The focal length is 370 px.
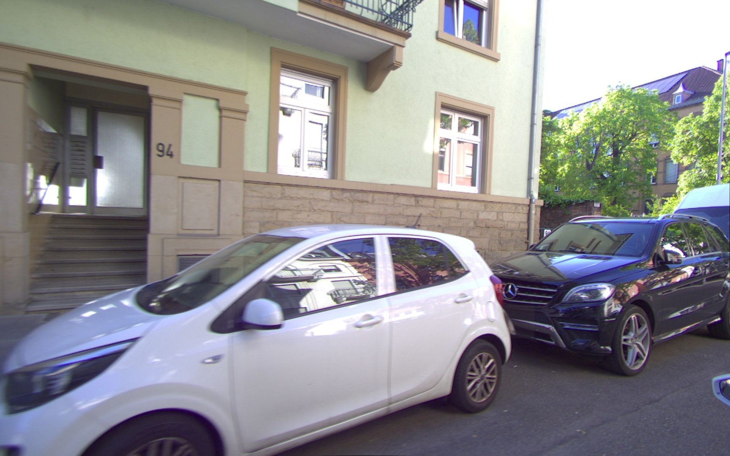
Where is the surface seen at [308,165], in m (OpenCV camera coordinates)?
(-1.11, -1.16, 6.97)

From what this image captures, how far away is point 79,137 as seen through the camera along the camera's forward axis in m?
7.45

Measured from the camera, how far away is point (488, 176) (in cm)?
914

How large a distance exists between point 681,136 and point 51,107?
2822 cm

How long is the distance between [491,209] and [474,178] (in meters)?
0.85

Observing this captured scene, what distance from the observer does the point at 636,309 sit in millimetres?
4109

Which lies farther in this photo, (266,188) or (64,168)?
(64,168)

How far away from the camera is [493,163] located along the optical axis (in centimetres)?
925

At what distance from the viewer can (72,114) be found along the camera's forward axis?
739 centimetres

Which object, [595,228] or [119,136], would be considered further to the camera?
[119,136]

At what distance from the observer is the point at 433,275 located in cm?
307

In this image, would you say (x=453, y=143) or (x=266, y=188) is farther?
(x=453, y=143)

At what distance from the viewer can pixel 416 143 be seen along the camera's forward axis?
26.2ft

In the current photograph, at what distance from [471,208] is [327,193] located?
3750 mm

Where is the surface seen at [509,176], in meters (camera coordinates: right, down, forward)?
(3.62, -1.34, 9.58)

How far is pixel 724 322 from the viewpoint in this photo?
5387 millimetres

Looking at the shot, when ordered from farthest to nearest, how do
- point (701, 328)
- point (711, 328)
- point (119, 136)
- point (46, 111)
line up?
point (119, 136) → point (46, 111) → point (701, 328) → point (711, 328)

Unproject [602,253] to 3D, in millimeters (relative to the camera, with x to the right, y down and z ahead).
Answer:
(2859, 267, 4567)

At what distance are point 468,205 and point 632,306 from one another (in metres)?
4.89

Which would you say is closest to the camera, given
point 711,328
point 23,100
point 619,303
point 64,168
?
point 619,303

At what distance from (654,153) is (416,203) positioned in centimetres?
5059

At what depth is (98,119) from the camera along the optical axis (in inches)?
303

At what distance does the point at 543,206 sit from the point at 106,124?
1253cm
